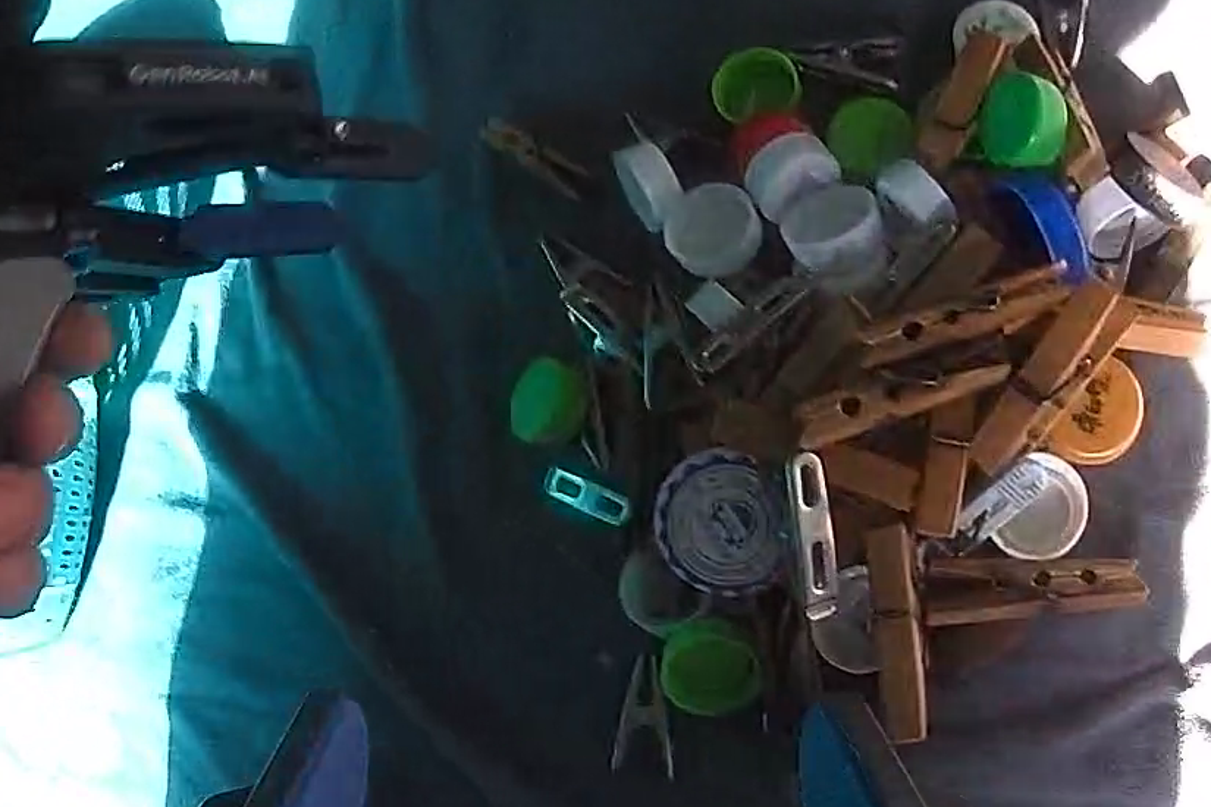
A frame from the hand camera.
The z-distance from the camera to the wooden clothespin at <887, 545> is 0.221 m.
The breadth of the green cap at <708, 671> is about 0.029 m.
